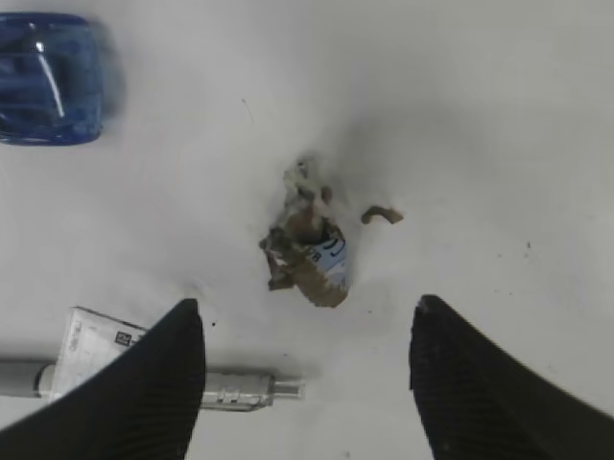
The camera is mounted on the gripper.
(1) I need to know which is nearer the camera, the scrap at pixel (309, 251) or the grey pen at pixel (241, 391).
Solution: The scrap
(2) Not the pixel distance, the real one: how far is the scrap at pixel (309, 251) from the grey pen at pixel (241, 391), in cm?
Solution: 6.8 cm
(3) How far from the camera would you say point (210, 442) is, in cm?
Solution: 18.8 cm
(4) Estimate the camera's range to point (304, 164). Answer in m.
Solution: 0.150 m
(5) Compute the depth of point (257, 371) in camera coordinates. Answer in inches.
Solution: 6.9 in
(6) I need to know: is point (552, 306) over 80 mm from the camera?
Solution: Yes
